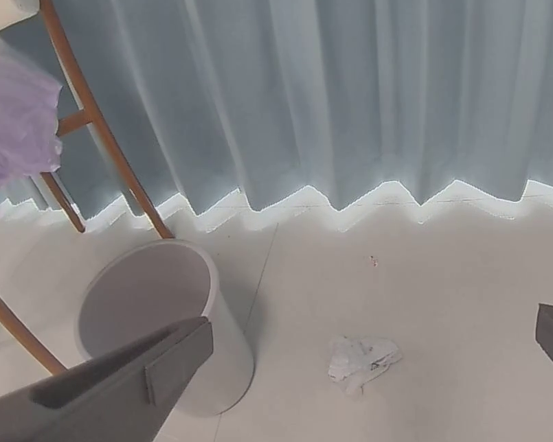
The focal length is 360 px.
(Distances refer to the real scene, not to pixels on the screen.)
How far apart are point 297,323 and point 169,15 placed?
67.7cm

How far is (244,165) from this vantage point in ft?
2.715

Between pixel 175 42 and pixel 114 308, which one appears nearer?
pixel 114 308

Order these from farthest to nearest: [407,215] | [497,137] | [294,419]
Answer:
[407,215]
[497,137]
[294,419]

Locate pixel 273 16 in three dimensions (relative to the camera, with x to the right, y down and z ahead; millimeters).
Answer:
(-22, -400, 645)

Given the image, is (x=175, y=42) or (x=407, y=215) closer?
(x=175, y=42)

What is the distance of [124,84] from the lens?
33.55 inches

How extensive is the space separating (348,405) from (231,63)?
2.143 feet

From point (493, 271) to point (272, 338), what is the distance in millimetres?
461

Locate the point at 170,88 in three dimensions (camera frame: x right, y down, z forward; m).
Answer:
(-0.249, -0.284, 0.774)

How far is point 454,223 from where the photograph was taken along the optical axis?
771mm

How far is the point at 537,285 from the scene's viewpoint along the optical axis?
1.934 feet

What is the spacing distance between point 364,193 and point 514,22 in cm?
52.4

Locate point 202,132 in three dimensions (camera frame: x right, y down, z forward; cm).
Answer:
(-18.6, -21.2, 87.7)

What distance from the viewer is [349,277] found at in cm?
74.9

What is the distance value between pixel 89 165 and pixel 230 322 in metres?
0.716

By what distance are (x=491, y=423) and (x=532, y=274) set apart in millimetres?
322

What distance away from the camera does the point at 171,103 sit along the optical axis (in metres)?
0.796

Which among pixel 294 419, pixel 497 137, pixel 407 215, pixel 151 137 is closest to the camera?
pixel 294 419

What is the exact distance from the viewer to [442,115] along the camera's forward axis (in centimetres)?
66.0

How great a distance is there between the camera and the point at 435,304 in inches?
25.25

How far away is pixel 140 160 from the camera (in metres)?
0.988
